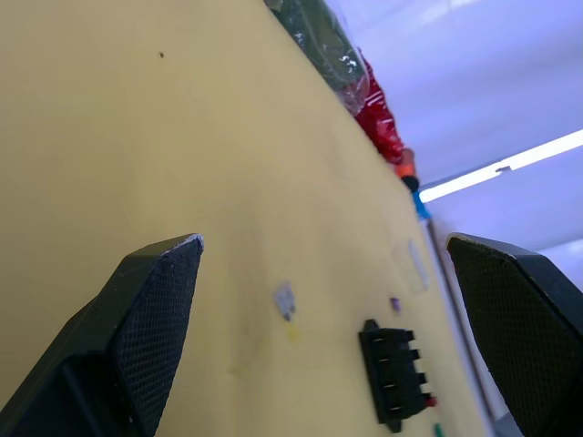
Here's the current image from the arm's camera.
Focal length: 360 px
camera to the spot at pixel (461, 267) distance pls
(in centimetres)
Around 9 centimetres
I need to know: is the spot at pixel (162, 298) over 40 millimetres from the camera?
Yep
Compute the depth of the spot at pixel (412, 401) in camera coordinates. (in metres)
Around 0.25 metres
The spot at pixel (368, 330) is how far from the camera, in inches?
Around 11 inches
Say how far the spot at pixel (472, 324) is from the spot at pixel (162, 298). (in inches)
Around 3 inches
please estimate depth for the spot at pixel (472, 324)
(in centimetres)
Around 9 centimetres
